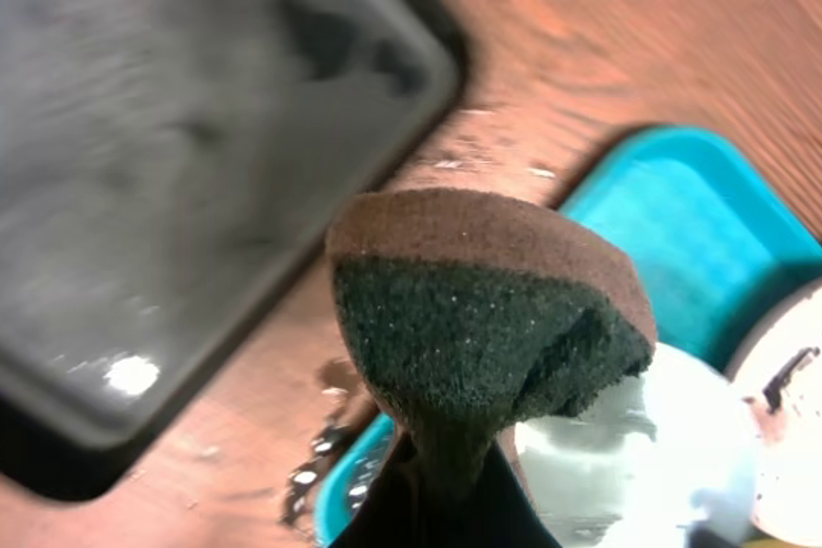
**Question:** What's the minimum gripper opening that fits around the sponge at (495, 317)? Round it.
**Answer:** about 5 centimetres

